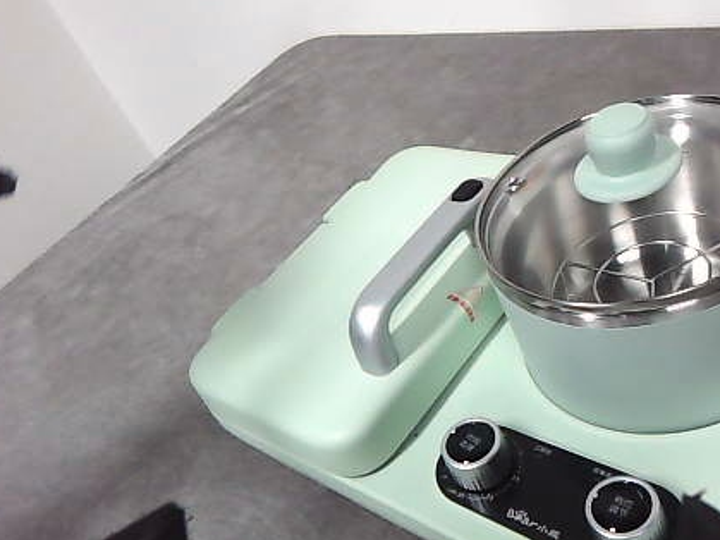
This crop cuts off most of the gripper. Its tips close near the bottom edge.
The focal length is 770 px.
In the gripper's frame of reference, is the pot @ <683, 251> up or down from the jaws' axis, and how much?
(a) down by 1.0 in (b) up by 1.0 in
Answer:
a
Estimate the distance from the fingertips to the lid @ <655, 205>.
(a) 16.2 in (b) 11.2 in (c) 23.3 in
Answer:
b
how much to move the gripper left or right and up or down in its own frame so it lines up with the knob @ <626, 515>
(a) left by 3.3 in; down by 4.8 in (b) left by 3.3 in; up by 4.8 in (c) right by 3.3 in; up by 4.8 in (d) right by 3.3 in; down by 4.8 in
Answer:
d
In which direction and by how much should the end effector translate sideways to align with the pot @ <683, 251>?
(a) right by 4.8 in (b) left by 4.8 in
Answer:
a
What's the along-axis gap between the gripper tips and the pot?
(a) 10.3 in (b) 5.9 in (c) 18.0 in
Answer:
a
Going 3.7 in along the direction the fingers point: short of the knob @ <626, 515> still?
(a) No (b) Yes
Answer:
b
